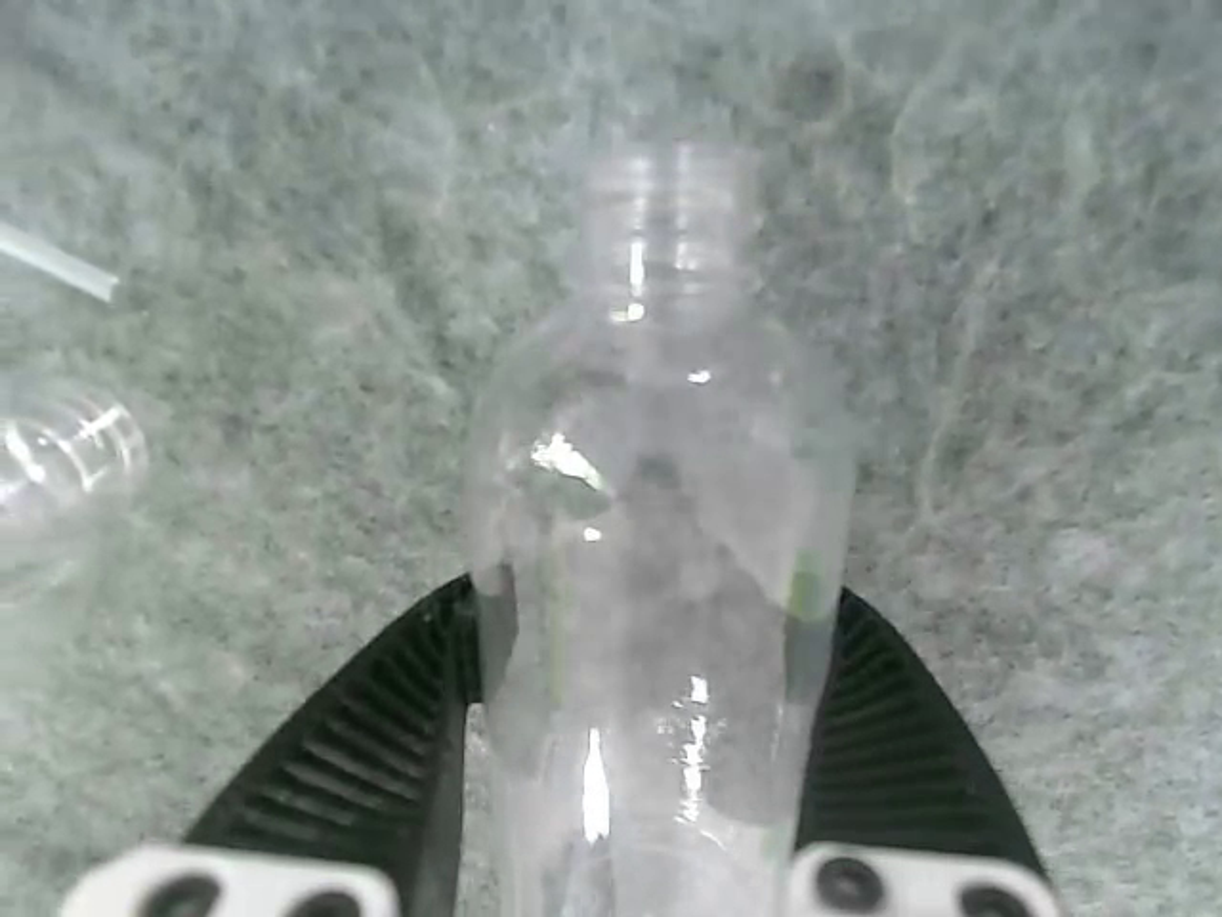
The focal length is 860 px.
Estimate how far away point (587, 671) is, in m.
0.125
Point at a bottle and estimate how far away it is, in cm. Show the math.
Location: (659, 491)
Edge pixels: (470, 530), (844, 530)
Apparent size = 844 - 470 = 374 px
Real size ≈ 5.2 cm
Distance from the camera = focal length × real size / apparent size = 860 × 5.2 / 374 = 12.0 cm
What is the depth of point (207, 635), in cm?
14.2
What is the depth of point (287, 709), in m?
0.149
